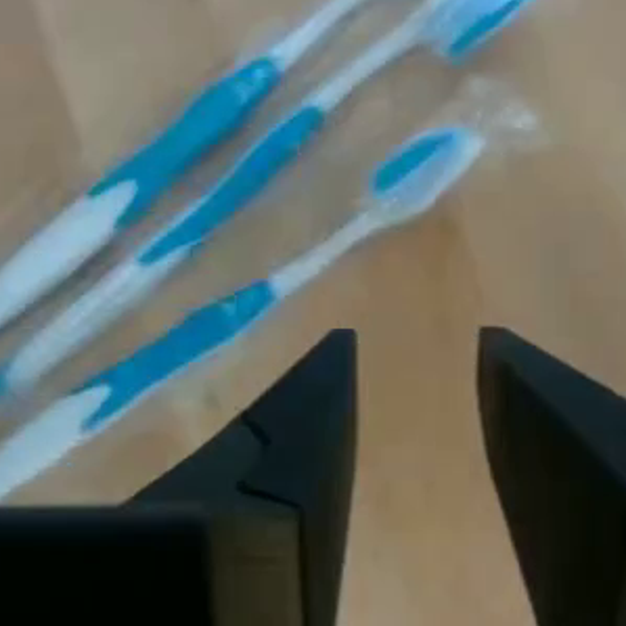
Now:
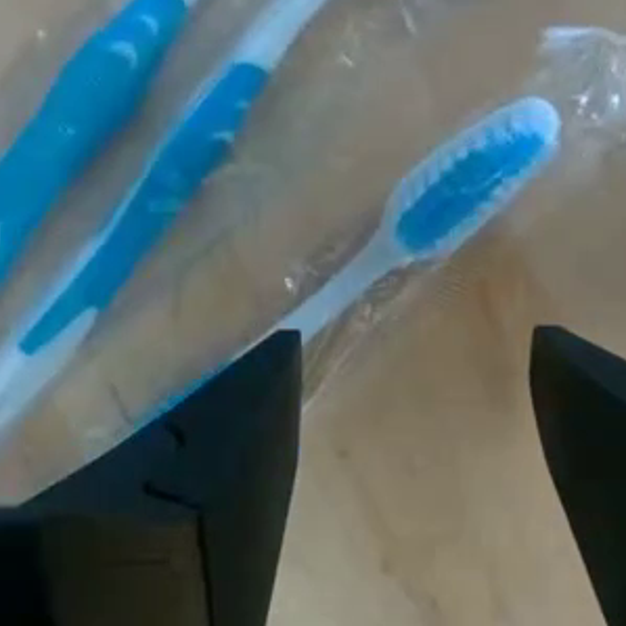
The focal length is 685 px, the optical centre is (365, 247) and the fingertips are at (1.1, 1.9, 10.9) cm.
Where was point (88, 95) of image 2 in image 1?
[215, 112]
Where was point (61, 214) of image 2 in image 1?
[179, 183]
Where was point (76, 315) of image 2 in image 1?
[180, 244]
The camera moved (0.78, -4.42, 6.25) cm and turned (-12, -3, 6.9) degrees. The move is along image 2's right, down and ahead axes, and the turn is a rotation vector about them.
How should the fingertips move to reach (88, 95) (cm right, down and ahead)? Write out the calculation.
Same point in image 1: (215, 112)
Lens distortion: small
With the camera's turn undone = (215, 112) rotated by (12, 3, -6.9) degrees = (219, -25)
Shift in x = 219 − 88 = 131 px
Pixels from centre = 219 − 365 = -146 px
Depth = (focal length × move right − pixels from centre × move ahead) / shift = (685 × 0.78 − (-146) × 6.25) / 131 = (534.3 − (-912.5)) / 131 = 1446.8 / 131 = 11.0 cm
Right of the camera = (x − centre x) × depth / focal length = (88 − 365) × 11.0 / 685 = -4.4 cm
Down from the camera = (y − centre y) × depth / focal length = (95 − 247) × 11.0 / 685 = -2.4 cm
From the fingertips = (right, down, depth) − fingertips = (-4.4, -2.4, 11.0) − (1.1, 1.9, 10.9) = (-5.5, -4.3, 0.1) cm
If I closed now, would that point be between the fingertips? no
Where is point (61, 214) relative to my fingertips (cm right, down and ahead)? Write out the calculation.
Same point in image 1: (179, 183)
Lens distortion: small
With the camera's turn undone = (179, 183) rotated by (12, 3, -6.9) degrees = (195, 57)
Shift in y = 57 − 214 = -157 px
Pixels from centre = 57 − 247 = -190 px
Depth = (focal length × move down − pixels from centre × move ahead) / shift = (685 × (-4.42) − (-190) × 6.25) / (-157) = (-3027.7 − (-1187.5)) / (-157) = -1840.2 / (-157) = 11.7 cm
Right of the camera = (x − centre x) × depth / focal length = (61 − 365) × 11.7 / 685 = -5.2 cm
Down from the camera = (y − centre y) × depth / focal length = (214 − 247) × 11.7 / 685 = -0.6 cm
From the fingertips = (right, down, depth) − fingertips = (-5.2, -0.6, 11.7) − (1.1, 1.9, 10.9) = (-6.3, -2.5, 0.8) cm
If I closed now, would that point be between the fingertips? no
